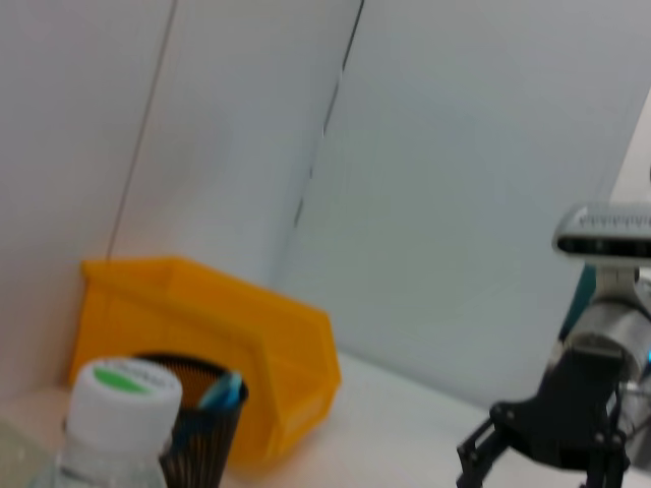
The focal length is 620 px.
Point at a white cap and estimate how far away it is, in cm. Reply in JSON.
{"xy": [125, 402], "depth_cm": 18.0}
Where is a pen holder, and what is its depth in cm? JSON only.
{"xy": [193, 463], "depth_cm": 37.2}
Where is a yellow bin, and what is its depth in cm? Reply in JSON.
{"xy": [175, 305], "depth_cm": 50.6}
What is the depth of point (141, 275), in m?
0.602
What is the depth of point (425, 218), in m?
0.878
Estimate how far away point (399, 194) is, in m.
0.889
